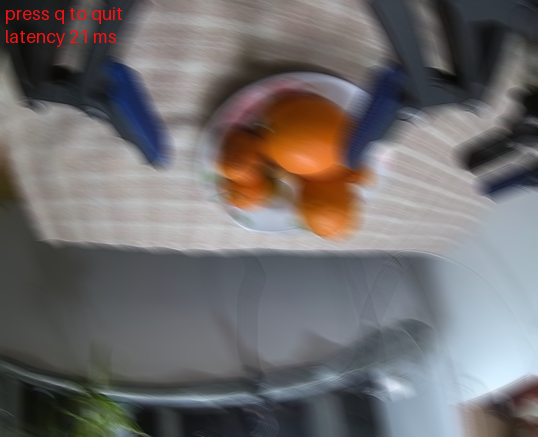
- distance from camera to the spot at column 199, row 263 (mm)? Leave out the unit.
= 482
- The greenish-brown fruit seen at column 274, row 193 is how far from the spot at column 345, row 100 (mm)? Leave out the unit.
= 109
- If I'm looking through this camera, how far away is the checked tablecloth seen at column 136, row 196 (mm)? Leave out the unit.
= 244
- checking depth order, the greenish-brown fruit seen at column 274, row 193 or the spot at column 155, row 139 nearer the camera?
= spot at column 155, row 139
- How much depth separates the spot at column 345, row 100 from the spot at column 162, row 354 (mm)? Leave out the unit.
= 155
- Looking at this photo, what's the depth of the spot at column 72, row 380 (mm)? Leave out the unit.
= 241
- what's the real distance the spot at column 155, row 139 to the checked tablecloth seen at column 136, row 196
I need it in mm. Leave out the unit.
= 173
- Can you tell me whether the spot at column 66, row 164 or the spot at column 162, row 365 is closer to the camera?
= spot at column 66, row 164
